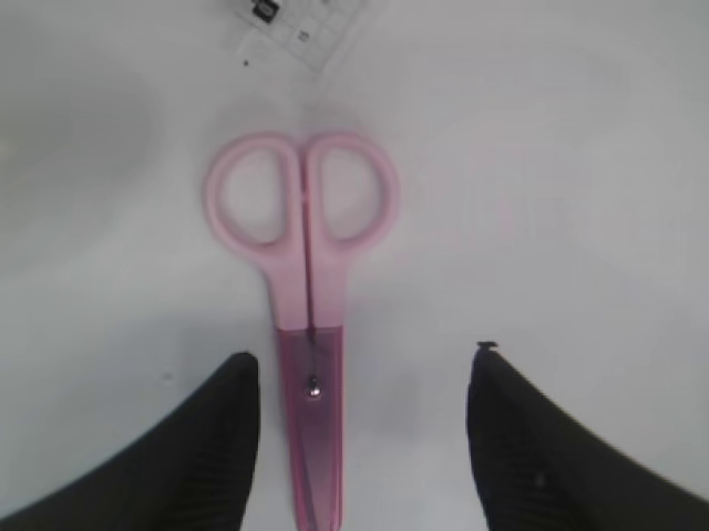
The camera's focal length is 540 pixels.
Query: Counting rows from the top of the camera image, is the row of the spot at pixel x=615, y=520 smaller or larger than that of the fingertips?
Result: The row number is larger for the spot at pixel x=615, y=520.
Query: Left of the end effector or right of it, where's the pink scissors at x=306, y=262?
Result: It's left for the pink scissors at x=306, y=262.
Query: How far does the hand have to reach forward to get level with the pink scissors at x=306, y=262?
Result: 39 mm from the fingertips.
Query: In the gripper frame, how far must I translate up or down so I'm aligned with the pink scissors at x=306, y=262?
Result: A correction of 14 mm up.
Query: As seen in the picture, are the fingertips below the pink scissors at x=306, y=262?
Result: Yes.
